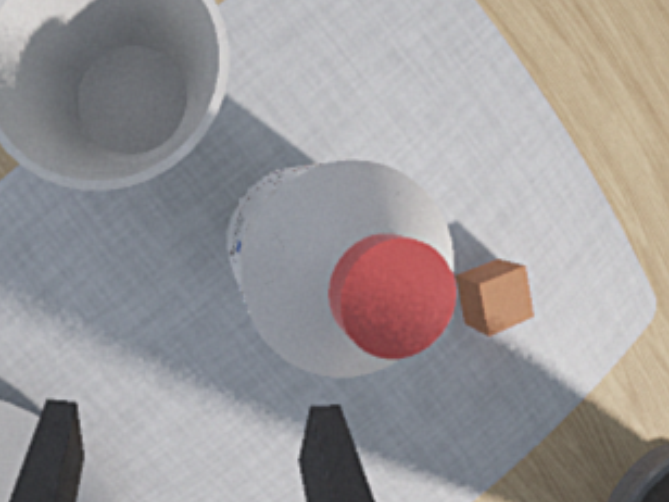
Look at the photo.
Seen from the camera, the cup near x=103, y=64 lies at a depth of 237 mm.
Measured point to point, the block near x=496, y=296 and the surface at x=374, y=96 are 116 mm apart.
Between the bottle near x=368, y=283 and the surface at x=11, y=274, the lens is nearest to the bottle near x=368, y=283.
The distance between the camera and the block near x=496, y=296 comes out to 272 mm.
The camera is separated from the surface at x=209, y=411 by 274 mm.
